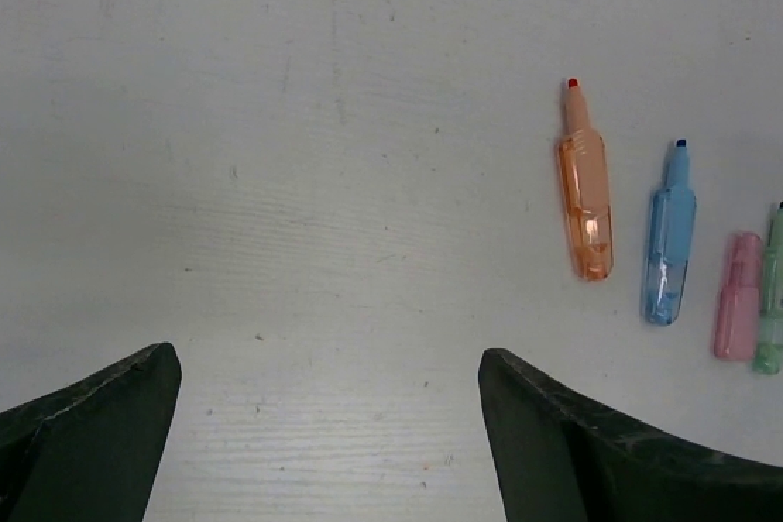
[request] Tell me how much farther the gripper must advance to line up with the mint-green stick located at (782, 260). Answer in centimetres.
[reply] About 17.2 centimetres.
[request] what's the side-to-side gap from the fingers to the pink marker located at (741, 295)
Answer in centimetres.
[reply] 26.2 centimetres right.
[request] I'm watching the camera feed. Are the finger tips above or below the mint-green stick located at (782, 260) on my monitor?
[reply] Below.
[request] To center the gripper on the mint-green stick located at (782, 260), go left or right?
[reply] Right.
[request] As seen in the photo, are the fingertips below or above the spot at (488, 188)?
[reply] Below.
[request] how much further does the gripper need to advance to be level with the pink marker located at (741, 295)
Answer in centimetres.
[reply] About 14.7 centimetres.
